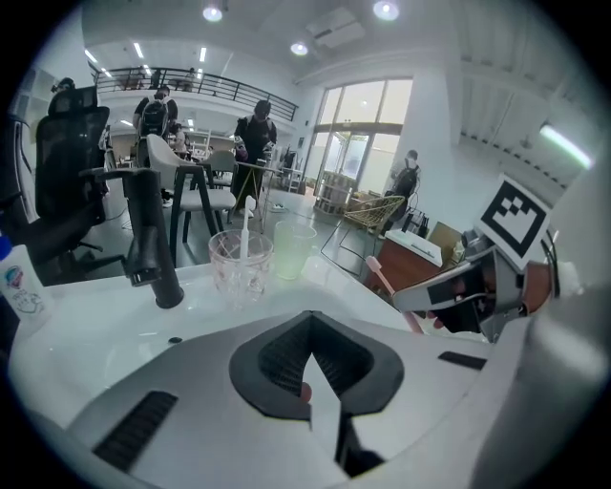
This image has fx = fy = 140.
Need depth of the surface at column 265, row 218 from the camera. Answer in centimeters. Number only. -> 188.0
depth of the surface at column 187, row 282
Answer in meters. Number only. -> 0.191
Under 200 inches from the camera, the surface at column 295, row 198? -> yep
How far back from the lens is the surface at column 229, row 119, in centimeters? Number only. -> 349.8
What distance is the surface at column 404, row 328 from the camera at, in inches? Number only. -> 8.3
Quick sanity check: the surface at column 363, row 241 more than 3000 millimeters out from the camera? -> nope
